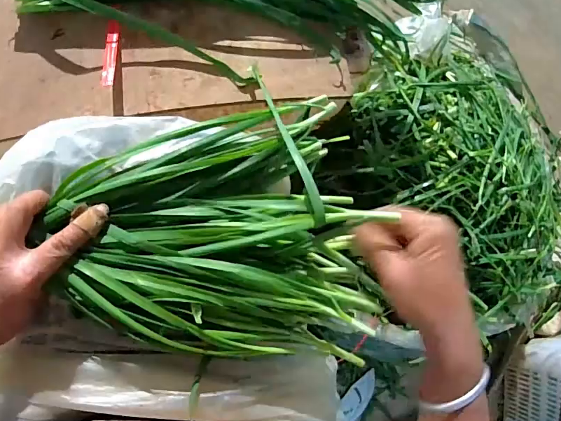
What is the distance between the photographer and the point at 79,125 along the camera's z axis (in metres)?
0.335

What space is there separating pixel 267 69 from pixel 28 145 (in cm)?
24.4

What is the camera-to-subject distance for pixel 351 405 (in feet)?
2.547

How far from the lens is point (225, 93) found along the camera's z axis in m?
0.418

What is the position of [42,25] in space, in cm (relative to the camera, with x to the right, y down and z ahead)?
(-25.3, -21.7, 39.5)

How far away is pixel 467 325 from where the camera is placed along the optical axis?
286 millimetres

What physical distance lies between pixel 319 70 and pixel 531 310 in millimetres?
504

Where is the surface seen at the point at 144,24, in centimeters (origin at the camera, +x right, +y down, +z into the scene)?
(-13.3, -19.8, 40.3)

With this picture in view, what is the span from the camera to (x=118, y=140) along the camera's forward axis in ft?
1.148

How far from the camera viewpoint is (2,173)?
1.027 feet

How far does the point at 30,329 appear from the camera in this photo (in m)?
0.309

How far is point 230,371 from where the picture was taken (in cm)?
32.9

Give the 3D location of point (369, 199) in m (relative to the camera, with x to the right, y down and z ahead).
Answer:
(0.122, -0.016, 0.582)

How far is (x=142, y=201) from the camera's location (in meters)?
0.322
